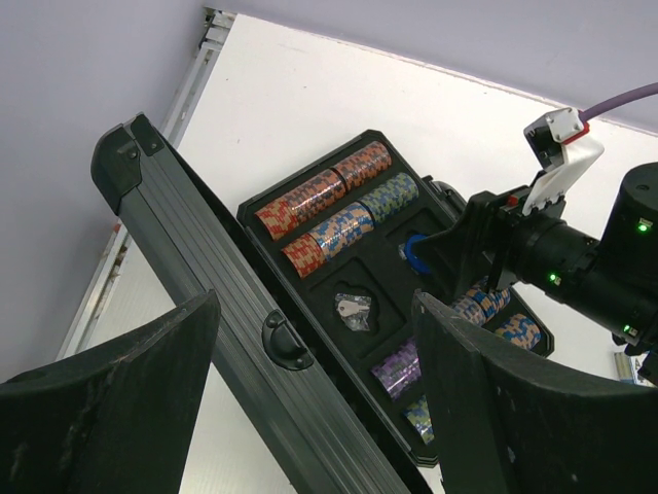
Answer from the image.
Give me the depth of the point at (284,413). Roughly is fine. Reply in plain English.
0.20 m from the camera.
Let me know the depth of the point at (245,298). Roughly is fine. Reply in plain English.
Roughly 0.21 m from the viewpoint.
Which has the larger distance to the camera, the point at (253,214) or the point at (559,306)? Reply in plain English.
The point at (559,306) is farther.
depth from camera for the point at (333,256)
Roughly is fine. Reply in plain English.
That's 0.44 m.
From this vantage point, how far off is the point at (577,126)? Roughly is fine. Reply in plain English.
I'd say 0.29 m.
